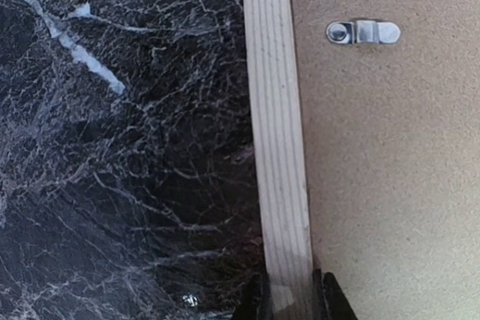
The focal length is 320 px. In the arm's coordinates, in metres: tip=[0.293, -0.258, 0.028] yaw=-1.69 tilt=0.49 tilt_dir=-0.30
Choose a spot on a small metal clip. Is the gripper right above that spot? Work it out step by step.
Small metal clip: pixel (361, 31)
Going straight down, the gripper lands at: (291, 275)
Gap right in the image ≈ 0.024 m
Gap up in the image ≈ 0.082 m
Image right, in the arm's axes = (cos(yaw), sin(yaw)) = (cos(-1.69), sin(-1.69)) = (-0.119, -0.993)
Image up, in the arm's axes = (-sin(yaw), cos(yaw)) = (0.993, -0.119)
Move = gap right × image right + gap up × image up = 0.024 × (-0.119, -0.993) + 0.082 × (0.993, -0.119) = (0.079, -0.034) m
New position = tip + move = (0.293, -0.258) + (0.079, -0.034) = (0.372, -0.292) m
Length of the move = √(0.079² + (-0.034)²) = 0.086 m
Lined up (within 0.02 m)? 0.086 ≥ 0.02, so no
